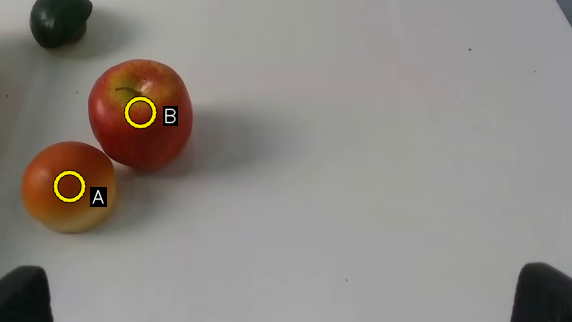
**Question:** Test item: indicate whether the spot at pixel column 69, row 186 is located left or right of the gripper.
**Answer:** left

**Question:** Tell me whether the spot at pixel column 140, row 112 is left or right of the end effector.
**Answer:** left

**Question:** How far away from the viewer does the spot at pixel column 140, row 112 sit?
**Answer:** 43.6 centimetres

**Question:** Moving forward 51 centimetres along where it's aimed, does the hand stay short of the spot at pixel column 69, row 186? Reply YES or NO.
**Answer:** NO

